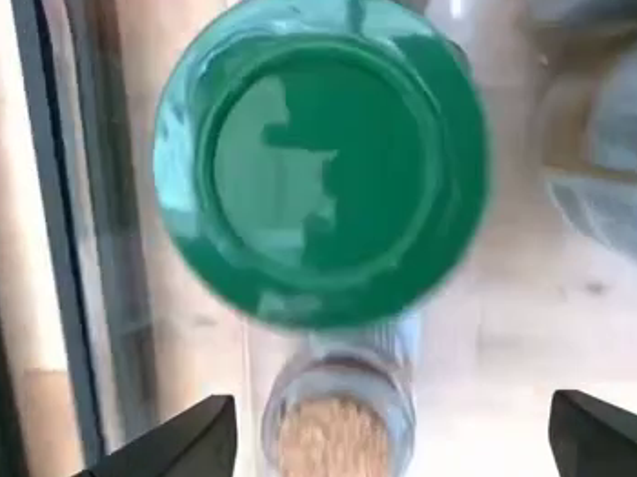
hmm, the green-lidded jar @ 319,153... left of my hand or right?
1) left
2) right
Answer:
1
